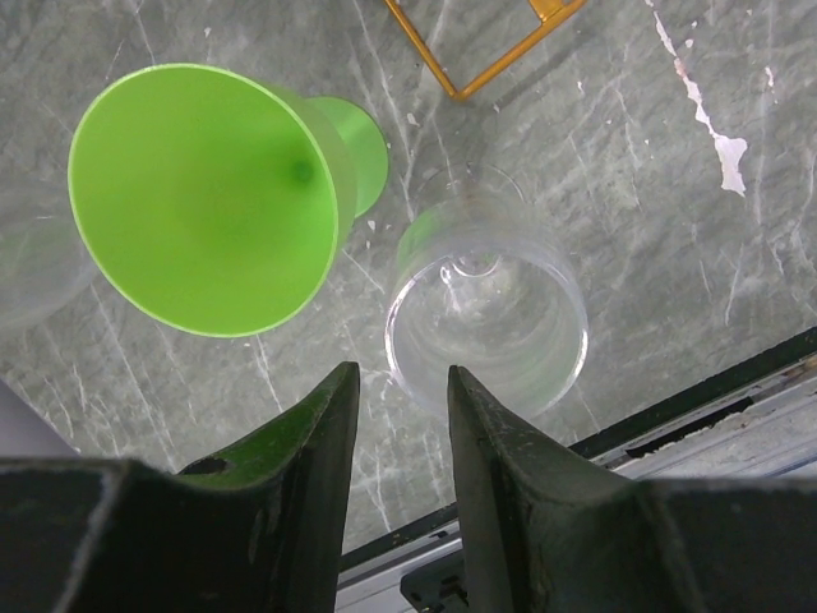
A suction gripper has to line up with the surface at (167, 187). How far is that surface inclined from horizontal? Roughly 80 degrees.
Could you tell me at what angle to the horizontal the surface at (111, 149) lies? Roughly 77 degrees.
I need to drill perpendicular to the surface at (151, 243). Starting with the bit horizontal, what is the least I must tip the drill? Roughly 9 degrees.
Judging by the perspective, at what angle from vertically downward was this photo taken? Roughly 21 degrees.
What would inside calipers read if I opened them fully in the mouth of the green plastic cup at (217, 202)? Roughly 0.077 m.
